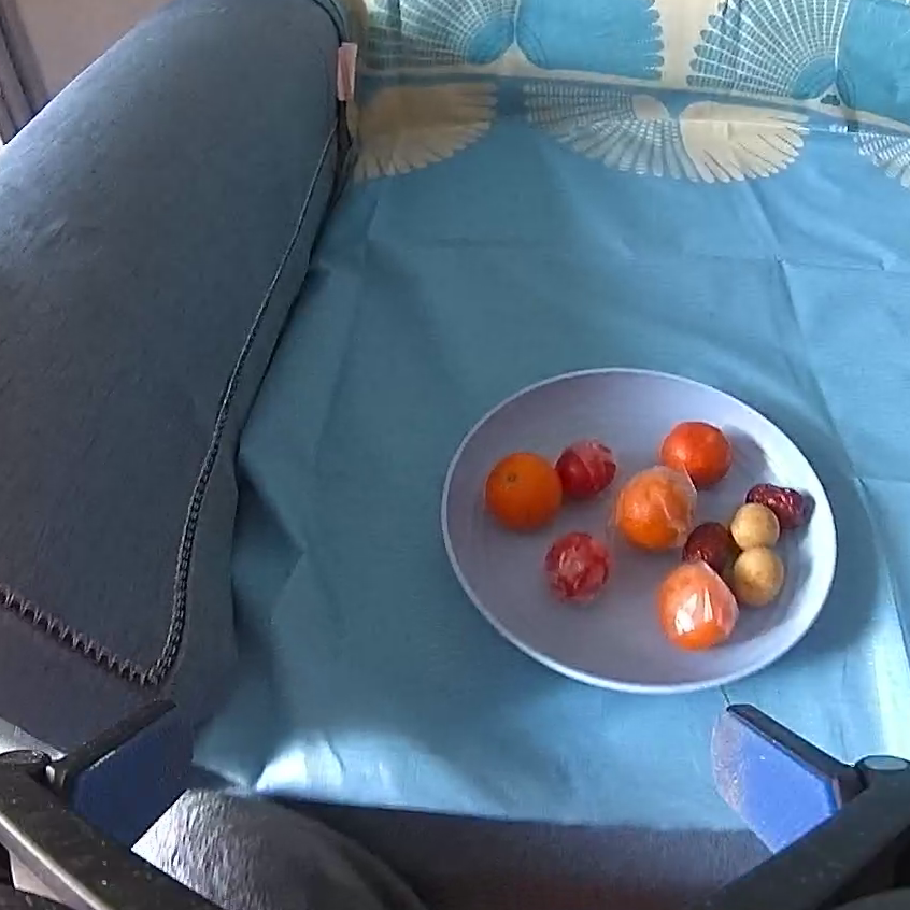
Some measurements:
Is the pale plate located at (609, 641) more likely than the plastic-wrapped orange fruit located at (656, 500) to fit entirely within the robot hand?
no

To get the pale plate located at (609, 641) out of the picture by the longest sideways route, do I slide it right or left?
left

